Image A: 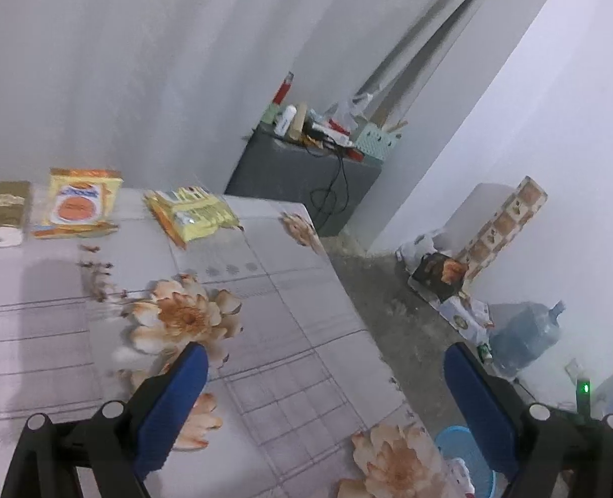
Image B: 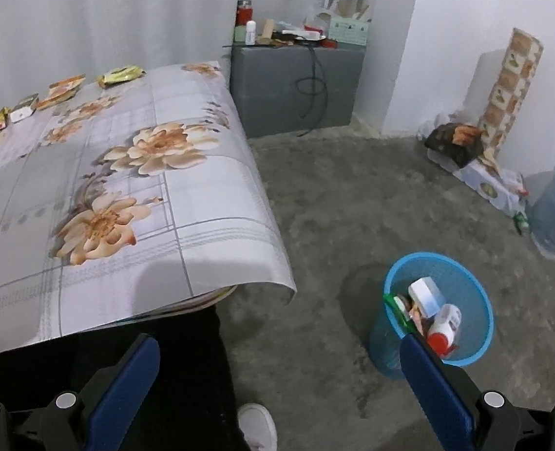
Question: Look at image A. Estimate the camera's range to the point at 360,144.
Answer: Roughly 46.7in.

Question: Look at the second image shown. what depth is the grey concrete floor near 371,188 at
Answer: The camera is 40.9in from the grey concrete floor near 371,188.

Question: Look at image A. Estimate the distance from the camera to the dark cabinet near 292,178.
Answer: I'd estimate 40.5in.

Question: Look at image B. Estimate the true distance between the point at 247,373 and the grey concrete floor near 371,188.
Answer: Around 30.0in.

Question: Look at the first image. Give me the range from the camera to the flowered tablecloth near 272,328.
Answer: 11.5in.

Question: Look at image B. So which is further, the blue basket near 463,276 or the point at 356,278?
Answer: The point at 356,278 is deeper.

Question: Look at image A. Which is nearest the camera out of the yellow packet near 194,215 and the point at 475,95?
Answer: The yellow packet near 194,215 sits closer.

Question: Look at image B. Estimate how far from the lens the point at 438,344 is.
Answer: 15.8in.

